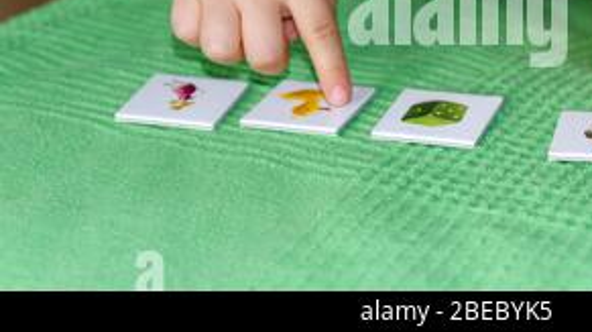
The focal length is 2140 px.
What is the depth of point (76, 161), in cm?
86.8
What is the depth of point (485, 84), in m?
0.92
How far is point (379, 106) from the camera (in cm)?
90.4
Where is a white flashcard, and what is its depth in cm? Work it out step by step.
Location: (438, 119)
Opposite edges: (375, 127), (495, 113)
Size in the image = sqrt((495 - 375)**2 + (127 - 113)**2) = 121 px
Real size ~ 5.0 cm
Distance = focal length * real size / size in the image = 2140 * 5.0 / 121 = 88.4 cm
